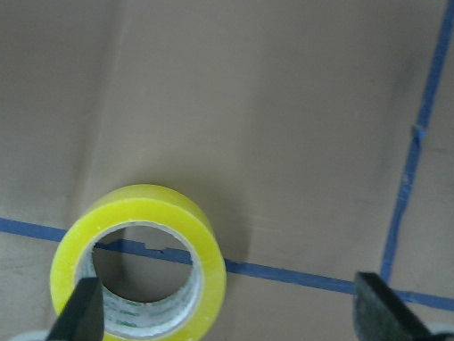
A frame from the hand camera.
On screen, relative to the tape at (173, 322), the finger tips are higher.
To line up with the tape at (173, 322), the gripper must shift left.
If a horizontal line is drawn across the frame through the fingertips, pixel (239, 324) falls below it.
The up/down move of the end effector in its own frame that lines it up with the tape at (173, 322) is 7.7 centimetres down.
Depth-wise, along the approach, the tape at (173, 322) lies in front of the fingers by 11.0 centimetres.
